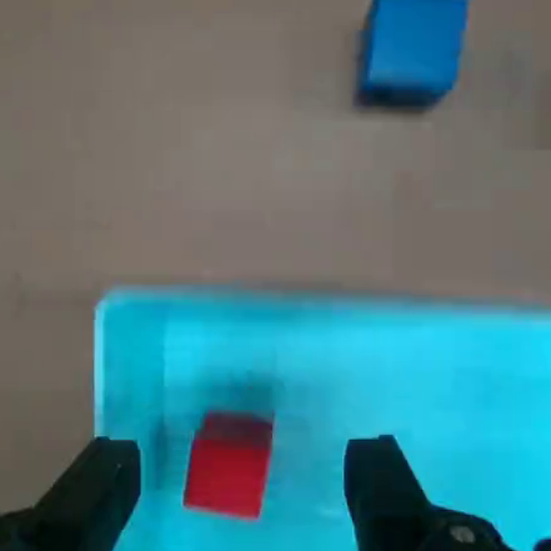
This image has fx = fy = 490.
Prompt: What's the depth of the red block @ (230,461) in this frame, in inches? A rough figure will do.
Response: 11in.

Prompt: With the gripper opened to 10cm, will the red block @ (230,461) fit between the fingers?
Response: Yes.

